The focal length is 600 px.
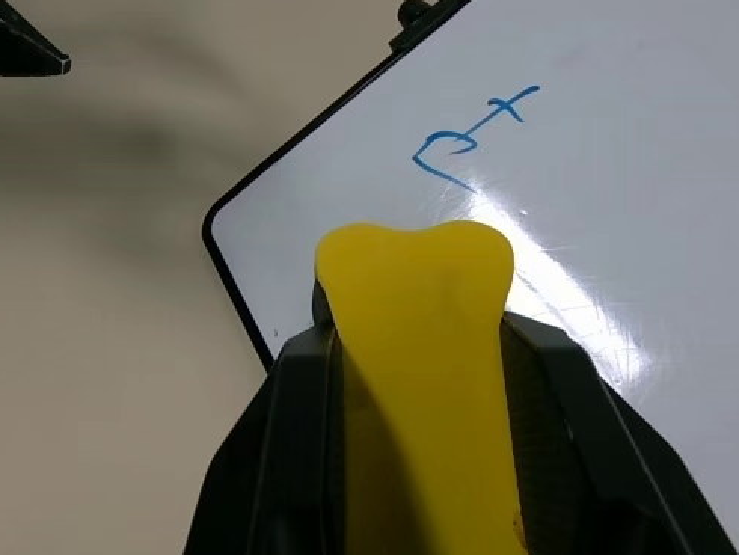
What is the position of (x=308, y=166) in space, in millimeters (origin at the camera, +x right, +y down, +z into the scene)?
(-23, -41, 220)

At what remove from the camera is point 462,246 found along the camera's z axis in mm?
99

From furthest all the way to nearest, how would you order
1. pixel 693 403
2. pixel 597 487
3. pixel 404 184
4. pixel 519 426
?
1. pixel 404 184
2. pixel 693 403
3. pixel 519 426
4. pixel 597 487

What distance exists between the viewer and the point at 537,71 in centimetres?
19.0

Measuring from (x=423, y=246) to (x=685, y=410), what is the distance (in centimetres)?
8.4

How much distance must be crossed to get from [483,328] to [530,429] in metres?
0.019

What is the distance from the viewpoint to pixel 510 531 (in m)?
0.082

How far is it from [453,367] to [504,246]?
22 mm

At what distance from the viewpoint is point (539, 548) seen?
7.5 cm

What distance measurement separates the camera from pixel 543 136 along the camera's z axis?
0.180 m

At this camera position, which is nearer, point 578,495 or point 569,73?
point 578,495

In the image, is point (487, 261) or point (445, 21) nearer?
point (487, 261)

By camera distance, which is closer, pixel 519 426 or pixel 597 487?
pixel 597 487

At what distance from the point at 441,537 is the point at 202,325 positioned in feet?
0.518

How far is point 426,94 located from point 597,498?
6.59 inches

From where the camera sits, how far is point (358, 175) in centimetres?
20.7

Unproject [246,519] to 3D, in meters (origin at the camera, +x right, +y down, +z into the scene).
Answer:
(-0.013, 0.025, 0.060)

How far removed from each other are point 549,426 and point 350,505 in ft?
0.100

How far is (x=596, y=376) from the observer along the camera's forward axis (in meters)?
0.075

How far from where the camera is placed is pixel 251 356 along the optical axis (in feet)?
0.705

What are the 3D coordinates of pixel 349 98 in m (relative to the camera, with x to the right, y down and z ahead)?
(-0.008, -0.066, 0.220)

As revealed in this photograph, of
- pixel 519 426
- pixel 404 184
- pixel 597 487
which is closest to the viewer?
pixel 597 487

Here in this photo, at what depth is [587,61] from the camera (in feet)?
0.607
